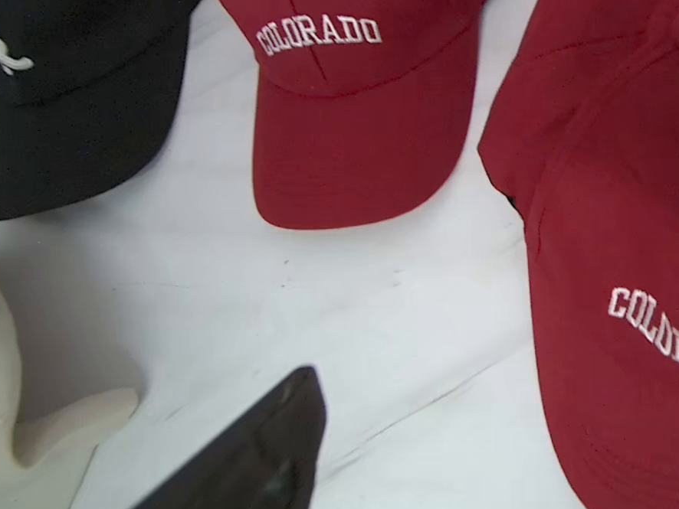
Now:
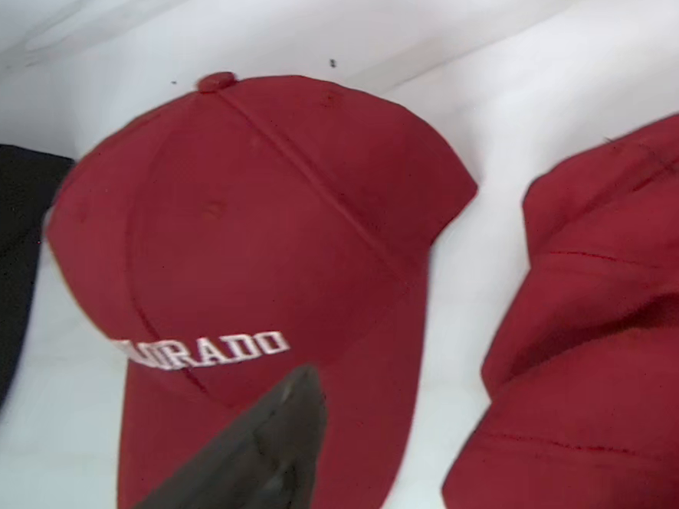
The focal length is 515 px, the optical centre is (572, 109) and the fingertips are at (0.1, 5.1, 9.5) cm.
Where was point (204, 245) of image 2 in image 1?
out of view
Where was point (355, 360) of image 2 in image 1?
[426, 76]
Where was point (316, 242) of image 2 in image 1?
out of view
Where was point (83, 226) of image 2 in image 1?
out of view
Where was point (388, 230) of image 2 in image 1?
out of view
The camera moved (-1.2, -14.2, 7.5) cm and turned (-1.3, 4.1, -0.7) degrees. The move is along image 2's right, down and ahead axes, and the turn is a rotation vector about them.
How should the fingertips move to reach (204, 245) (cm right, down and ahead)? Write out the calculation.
Same point in image 1: out of view, so can't triangulate
Estimated depth ≈ 19.2 cm
Right of the camera ≈ -13.7 cm
Down from the camera ≈ 4.8 cm
From the fingertips = (right, down, depth) − fingertips = (-13.7, 4.8, 19.2) − (0.1, 5.1, 9.5) = (-13.8, -0.3, 9.7) cm
Would closing now pinch that exact spot? no
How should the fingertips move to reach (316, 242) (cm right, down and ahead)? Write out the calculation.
Same point in image 1: out of view, so can't triangulate
Estimated depth ≈ 20.7 cm
Right of the camera ≈ -10.3 cm
Down from the camera ≈ 5.0 cm
From the fingertips = (right, down, depth) − fingertips = (-10.3, 5.0, 20.7) − (0.1, 5.1, 9.5) = (-10.4, -0.1, 11.2) cm
Would closing now pinch that exact spot? no
